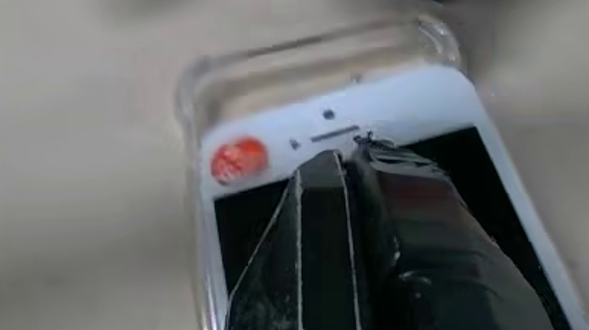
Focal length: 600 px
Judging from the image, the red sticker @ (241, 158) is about 1.1 cm long.
